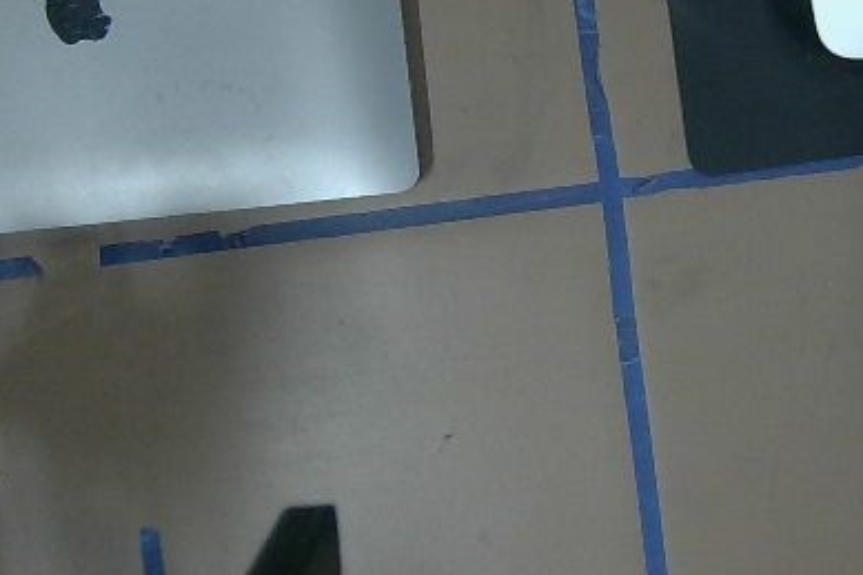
- Need the left-right offset of the notebook @ (129, 5) wrt the fingertips. I need it in meters. Answer in JSON. Use signs: + is right.
- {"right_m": -0.223}
- Where is the notebook @ (129, 5) vertically relative to where my hand is pointing, in the wrist camera image, in meters? Answer in JSON. Count up as positive.
- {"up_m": 0.090}
- Along the approach direction, how far must the gripper still advance to reach the notebook @ (129, 5), in meters? Answer in JSON.
- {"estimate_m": 0.344}
